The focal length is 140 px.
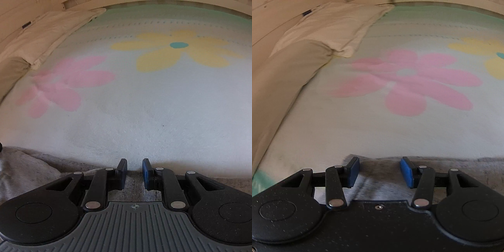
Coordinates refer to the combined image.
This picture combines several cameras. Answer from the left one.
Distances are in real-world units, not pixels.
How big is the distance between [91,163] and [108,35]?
43.5 centimetres

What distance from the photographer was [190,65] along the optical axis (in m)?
0.26

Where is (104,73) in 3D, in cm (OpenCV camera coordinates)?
(-4.6, -10.9, 29.1)

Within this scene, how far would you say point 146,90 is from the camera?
0.783 feet

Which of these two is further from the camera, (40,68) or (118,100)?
(40,68)

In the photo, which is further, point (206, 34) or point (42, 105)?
point (206, 34)

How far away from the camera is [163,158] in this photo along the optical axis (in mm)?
167

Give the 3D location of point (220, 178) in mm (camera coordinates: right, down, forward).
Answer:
(106, 59, 131)

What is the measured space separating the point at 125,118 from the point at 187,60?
0.638 ft

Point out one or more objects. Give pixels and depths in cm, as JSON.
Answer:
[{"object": "pale bedspread", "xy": [155, 116], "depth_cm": 20.5}]

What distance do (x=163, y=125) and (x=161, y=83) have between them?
88 mm

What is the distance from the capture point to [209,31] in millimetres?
355

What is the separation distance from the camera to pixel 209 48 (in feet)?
0.95

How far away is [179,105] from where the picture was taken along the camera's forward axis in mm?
208

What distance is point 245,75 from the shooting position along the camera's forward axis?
0.21m

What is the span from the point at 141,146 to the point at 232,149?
122 mm

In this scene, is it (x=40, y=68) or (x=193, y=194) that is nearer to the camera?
(x=193, y=194)

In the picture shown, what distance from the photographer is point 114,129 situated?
207mm
